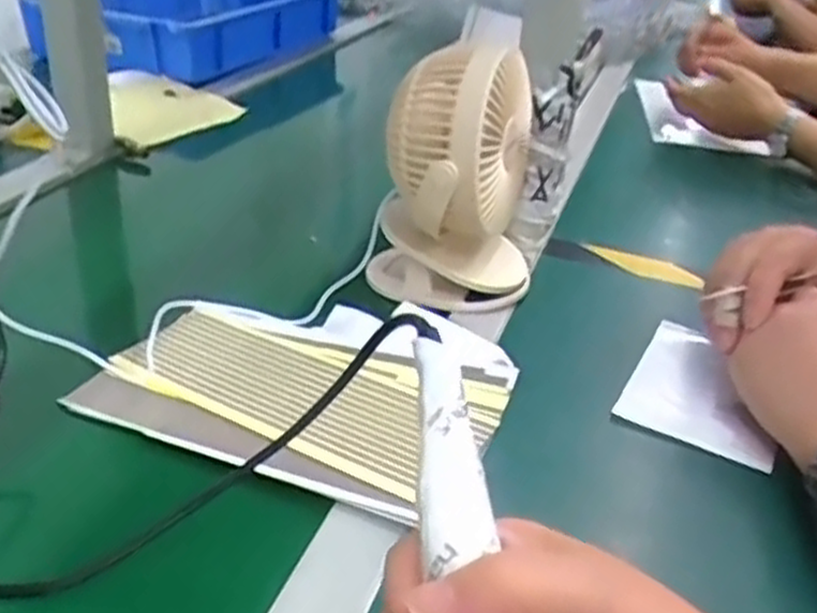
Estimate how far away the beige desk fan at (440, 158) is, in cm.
59.4
